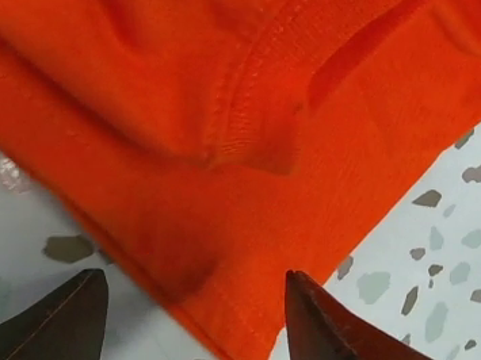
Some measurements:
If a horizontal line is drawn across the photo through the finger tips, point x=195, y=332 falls below it.
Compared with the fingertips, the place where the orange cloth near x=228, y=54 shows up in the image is higher.
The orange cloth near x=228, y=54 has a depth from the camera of 11.9 cm.
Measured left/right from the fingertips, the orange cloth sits 1.0 cm right.
